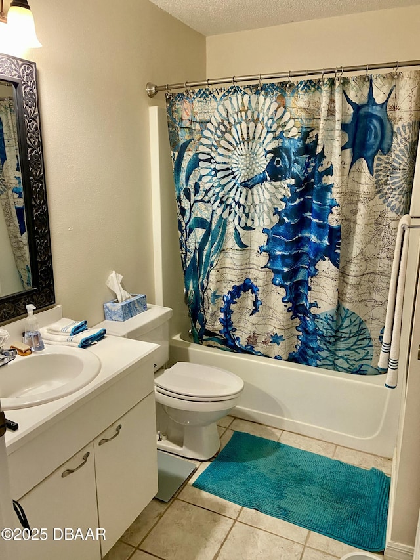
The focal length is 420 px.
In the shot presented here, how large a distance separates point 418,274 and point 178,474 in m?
1.47

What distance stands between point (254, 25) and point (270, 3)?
356 mm

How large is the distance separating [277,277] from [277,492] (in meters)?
1.10

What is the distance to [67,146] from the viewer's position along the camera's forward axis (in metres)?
1.88

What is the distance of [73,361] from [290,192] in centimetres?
138

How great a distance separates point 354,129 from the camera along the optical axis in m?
2.08

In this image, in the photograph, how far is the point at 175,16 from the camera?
248 cm

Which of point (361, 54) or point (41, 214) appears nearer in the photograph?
point (41, 214)

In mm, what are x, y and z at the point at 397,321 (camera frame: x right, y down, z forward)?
(666, 147, 1492)

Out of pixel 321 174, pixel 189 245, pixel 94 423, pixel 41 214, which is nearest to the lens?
pixel 94 423

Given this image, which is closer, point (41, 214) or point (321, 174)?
point (41, 214)

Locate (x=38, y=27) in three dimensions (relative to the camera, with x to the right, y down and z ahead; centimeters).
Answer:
(-68, -101, 167)

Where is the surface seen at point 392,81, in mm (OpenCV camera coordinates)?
(858, -937, 1978)

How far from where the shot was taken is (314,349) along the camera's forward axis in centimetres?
244

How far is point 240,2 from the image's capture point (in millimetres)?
2277

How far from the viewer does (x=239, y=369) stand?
8.34 feet

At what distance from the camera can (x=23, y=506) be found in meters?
1.16

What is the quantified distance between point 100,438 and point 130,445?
199mm

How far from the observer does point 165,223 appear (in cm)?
256

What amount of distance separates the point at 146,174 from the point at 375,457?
2002 mm

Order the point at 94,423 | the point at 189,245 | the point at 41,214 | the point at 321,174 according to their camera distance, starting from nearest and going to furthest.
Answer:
the point at 94,423 < the point at 41,214 < the point at 321,174 < the point at 189,245

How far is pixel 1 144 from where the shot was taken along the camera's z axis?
1.60m
